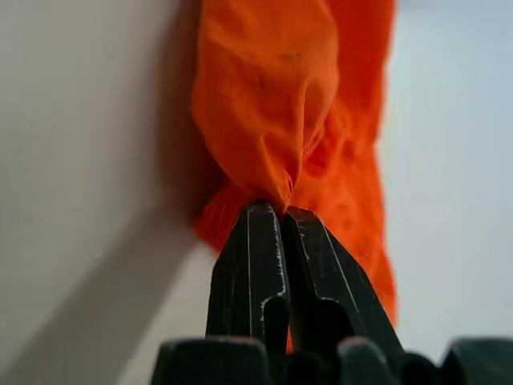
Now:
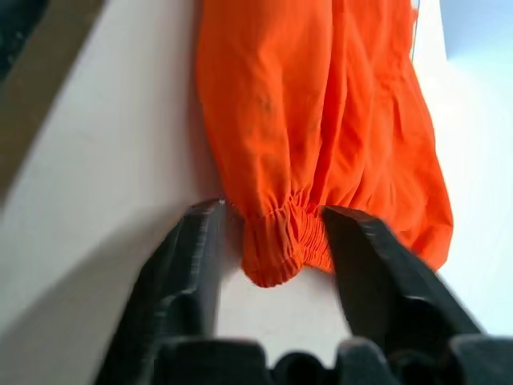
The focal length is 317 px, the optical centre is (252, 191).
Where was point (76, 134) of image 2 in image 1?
out of view
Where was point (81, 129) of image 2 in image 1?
out of view
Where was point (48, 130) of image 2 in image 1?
out of view
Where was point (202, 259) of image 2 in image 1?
on the gripper
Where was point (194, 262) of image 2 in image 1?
on the gripper
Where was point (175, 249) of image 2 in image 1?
on the gripper
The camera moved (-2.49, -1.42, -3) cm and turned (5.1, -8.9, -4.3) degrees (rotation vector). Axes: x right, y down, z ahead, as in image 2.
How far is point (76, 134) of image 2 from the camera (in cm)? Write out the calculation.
Same point in image 1: out of view, so can't triangulate
Depth by eye ≈ 9.3 cm
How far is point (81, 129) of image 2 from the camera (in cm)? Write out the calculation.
Same point in image 1: out of view, so can't triangulate
Depth by eye ≈ 9.4 cm
